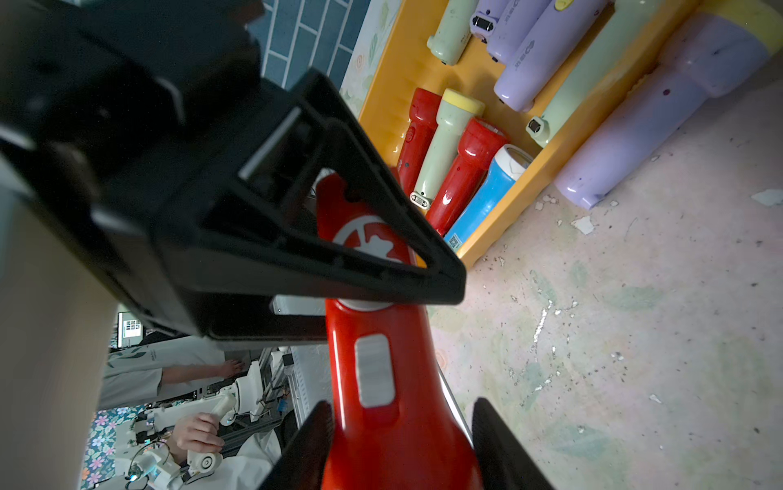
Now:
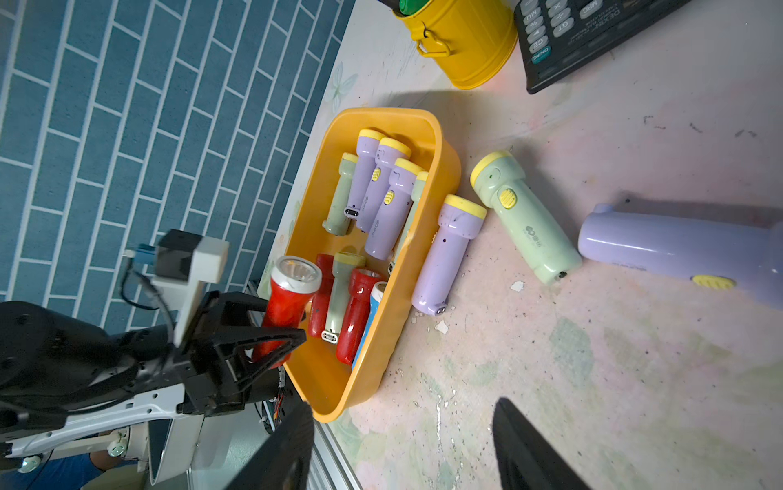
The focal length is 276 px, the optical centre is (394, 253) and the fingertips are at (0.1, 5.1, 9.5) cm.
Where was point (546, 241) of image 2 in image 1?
out of view
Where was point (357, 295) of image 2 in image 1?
[469, 157]
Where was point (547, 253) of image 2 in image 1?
out of view
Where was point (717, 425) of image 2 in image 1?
out of view
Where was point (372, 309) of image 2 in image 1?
[489, 180]
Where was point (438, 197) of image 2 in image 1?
[689, 2]
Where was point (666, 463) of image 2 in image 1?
out of view
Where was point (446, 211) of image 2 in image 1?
[703, 32]
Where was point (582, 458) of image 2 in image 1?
[757, 436]
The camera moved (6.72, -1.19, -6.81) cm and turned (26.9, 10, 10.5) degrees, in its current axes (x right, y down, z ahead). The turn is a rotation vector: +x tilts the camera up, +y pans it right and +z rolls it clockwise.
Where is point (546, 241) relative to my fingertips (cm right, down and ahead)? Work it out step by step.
Same point in image 1: out of view, so can't triangulate
Estimated depth: about 22.4 cm
Right of the camera = (x - centre x) * depth / focal length = (546 - 394) * 22.4 / 276 = 12.3 cm
Down from the camera = (y - centre y) * depth / focal length = (241 - 253) * 22.4 / 276 = -1.0 cm
Offset = (right, down, depth) - fingertips = (12.3, -1.0, 22.4) - (0.1, 5.1, 9.5) = (12.2, -6.1, 12.9) cm
Would closing now pinch that exact spot? no
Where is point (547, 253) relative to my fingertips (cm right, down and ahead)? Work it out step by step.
Same point in image 1: out of view, so can't triangulate
Estimated depth: about 22.2 cm
Right of the camera = (x - centre x) * depth / focal length = (547 - 394) * 22.2 / 276 = 12.3 cm
Down from the camera = (y - centre y) * depth / focal length = (253 - 253) * 22.2 / 276 = 0.0 cm
Offset = (right, down, depth) - fingertips = (12.3, 0.0, 22.2) - (0.1, 5.1, 9.5) = (12.2, -5.1, 12.7) cm
Would closing now pinch that exact spot? no
